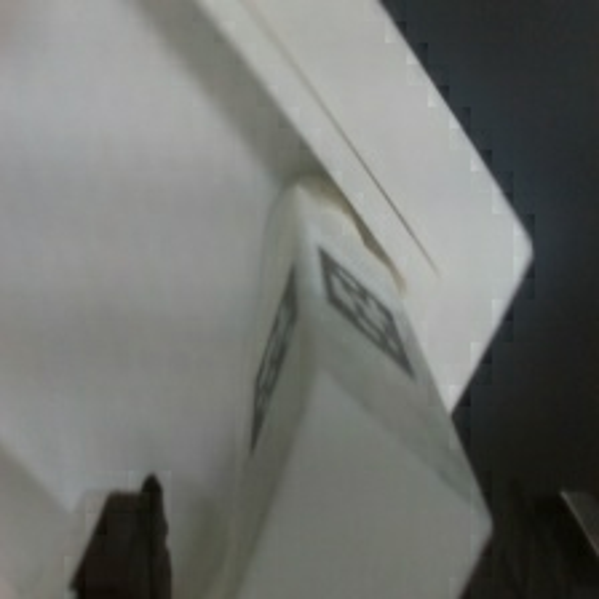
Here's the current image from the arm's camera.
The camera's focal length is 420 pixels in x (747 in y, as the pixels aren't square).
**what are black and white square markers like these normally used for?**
helping cameras track objects

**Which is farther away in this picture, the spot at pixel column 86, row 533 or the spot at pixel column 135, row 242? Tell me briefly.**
the spot at pixel column 135, row 242

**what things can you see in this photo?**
there's a white post with black and white square markers, a flat white board with a raised edge, and some dark gripper parts at the bottom.

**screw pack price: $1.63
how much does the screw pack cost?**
$1.63

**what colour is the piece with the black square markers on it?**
it's white.

